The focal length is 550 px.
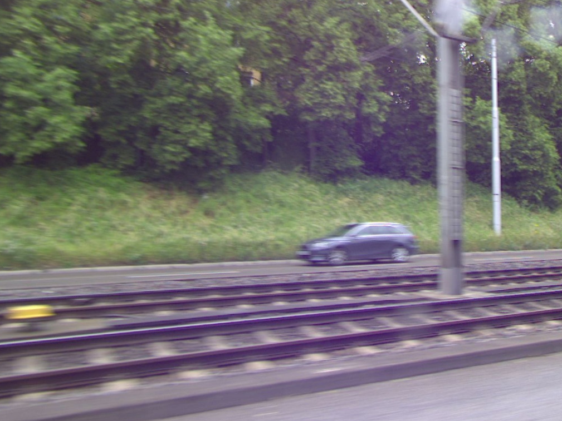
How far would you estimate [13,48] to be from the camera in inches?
765

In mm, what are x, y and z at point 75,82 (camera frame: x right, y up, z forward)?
(-8173, 5001, 23856)

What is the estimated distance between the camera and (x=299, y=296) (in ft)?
33.0

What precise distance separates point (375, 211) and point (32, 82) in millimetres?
14674

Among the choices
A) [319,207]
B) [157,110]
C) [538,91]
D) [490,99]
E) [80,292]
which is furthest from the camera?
[538,91]

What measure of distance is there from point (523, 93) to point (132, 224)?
78.1 ft

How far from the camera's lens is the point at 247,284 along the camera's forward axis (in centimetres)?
1136

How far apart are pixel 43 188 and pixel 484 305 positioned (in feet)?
55.6

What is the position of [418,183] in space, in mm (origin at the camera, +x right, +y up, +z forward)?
(7770, 1451, 30316)

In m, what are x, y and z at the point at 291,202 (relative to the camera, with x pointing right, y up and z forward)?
(0.52, 0.34, 24.78)

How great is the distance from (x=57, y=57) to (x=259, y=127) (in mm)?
8805

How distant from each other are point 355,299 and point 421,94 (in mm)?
22347

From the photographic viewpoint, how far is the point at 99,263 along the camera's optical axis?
18.3 m

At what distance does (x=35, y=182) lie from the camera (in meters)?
21.6

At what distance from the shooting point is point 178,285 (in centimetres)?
1088

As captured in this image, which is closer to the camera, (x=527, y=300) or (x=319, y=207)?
(x=527, y=300)

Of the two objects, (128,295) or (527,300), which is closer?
(527,300)

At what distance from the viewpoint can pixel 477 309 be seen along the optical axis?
28.6 ft

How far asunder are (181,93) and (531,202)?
22.0 metres

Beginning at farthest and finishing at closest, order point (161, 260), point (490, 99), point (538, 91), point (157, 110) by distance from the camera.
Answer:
point (538, 91)
point (490, 99)
point (157, 110)
point (161, 260)

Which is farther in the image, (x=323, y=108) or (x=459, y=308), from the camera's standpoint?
(x=323, y=108)

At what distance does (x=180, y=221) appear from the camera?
849 inches

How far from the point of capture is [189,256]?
19.6 m
